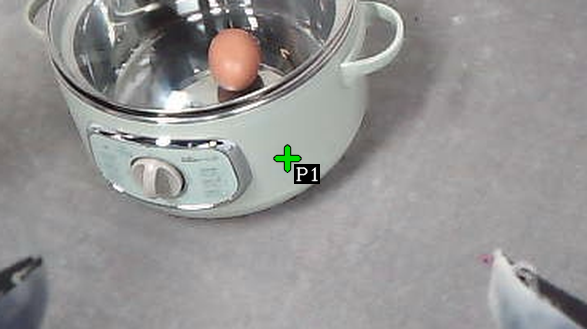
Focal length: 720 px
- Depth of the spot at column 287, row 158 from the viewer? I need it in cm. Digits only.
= 52.2
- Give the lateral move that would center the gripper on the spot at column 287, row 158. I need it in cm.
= right: 0.4
